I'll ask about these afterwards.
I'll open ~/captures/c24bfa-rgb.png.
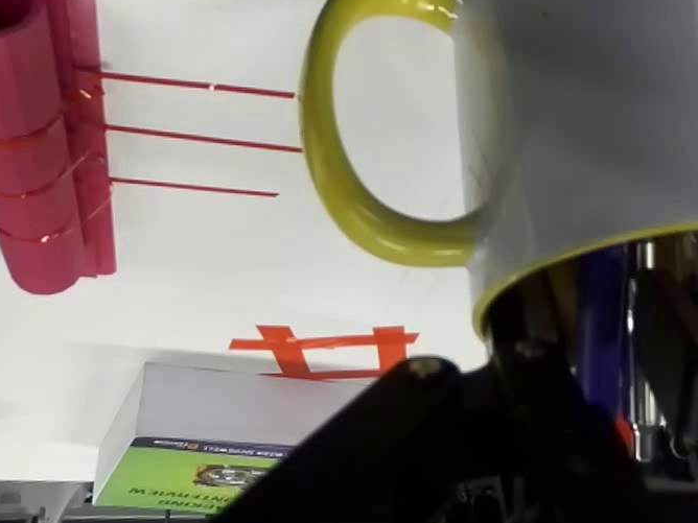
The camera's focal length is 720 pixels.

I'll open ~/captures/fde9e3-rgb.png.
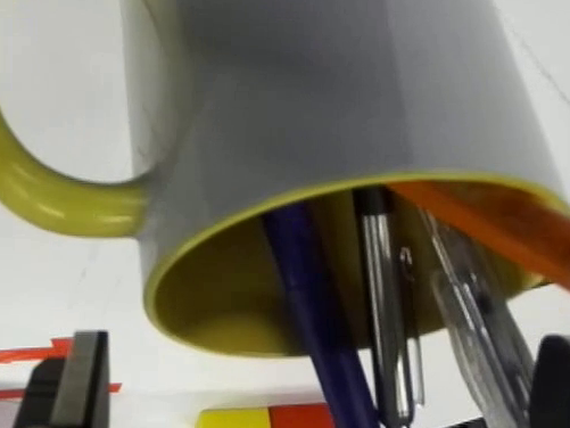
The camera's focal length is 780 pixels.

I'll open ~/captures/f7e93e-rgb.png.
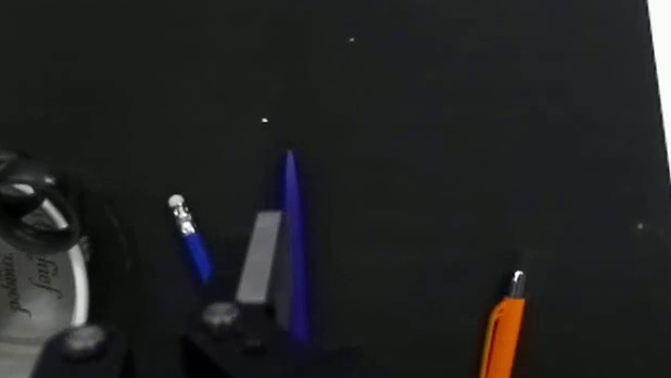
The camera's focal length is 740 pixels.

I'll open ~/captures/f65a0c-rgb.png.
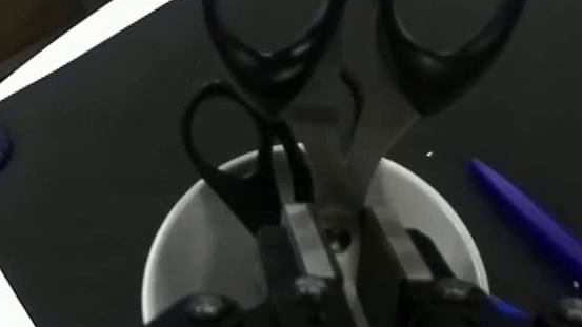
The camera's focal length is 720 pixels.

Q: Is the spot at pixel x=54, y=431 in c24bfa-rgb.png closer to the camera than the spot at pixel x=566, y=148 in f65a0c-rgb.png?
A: No.
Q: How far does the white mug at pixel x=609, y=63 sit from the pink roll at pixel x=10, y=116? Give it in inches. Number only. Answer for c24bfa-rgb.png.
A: 6.3
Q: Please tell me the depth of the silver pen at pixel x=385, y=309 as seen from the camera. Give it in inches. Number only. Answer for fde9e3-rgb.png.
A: 7.1
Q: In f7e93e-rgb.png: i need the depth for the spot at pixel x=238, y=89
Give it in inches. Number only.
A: 13.2
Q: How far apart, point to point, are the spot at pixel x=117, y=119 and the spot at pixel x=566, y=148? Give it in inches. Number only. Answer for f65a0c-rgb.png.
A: 8.0
